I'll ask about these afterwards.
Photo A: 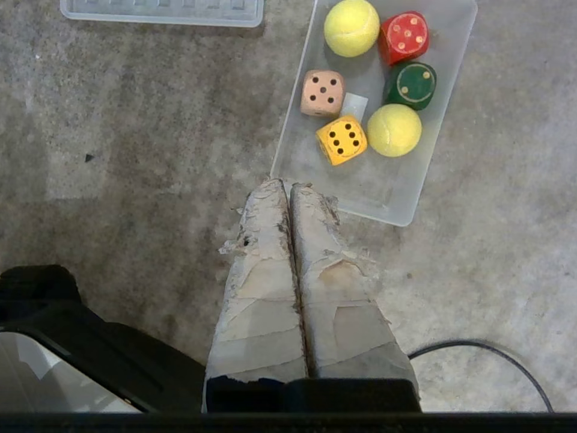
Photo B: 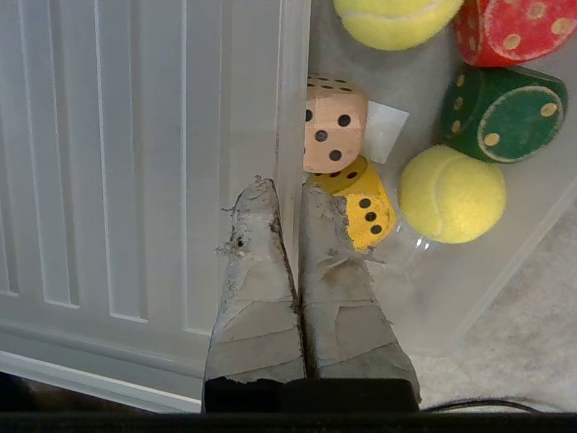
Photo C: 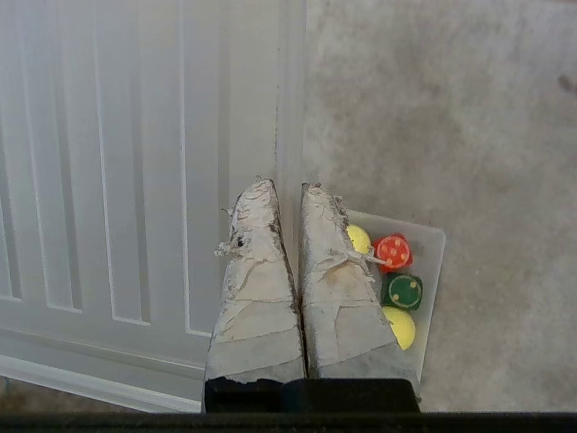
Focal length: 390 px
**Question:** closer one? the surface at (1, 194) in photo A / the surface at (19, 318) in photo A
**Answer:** The surface at (19, 318) in photo A

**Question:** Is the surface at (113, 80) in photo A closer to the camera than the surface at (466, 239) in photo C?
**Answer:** Yes

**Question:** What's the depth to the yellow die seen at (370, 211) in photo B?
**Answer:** Around 10.2 inches

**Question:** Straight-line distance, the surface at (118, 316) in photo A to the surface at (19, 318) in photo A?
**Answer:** Around 9.7 inches

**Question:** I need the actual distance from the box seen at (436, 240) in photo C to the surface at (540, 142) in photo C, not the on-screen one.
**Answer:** Around 10.8 inches

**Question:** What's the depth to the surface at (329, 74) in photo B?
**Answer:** Around 10.5 inches

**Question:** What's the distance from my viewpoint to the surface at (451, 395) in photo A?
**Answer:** Around 23.7 inches

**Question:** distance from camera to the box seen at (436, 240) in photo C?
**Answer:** Around 22.6 inches

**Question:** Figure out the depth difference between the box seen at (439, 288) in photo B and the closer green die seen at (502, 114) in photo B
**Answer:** Around 4.2 inches

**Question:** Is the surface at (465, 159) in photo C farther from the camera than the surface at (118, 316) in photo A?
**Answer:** Yes

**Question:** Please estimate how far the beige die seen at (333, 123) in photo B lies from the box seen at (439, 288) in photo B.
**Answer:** Around 7.3 inches

